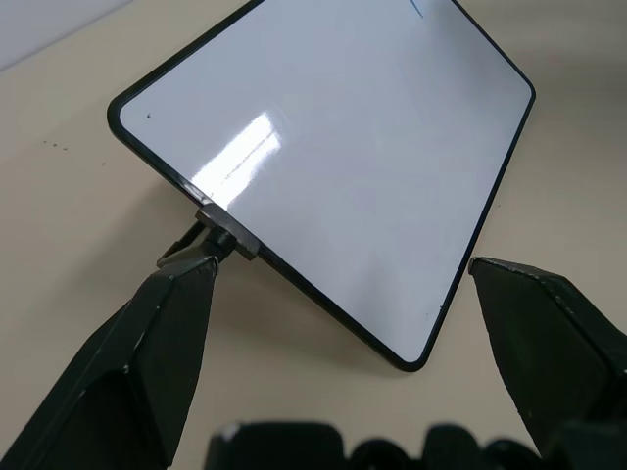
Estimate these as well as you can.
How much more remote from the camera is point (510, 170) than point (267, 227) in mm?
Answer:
101mm
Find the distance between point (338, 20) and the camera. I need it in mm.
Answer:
239mm
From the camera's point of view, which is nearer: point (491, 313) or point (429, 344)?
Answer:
point (491, 313)
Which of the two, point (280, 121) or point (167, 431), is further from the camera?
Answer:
point (280, 121)
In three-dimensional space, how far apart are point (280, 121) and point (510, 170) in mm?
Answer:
184mm
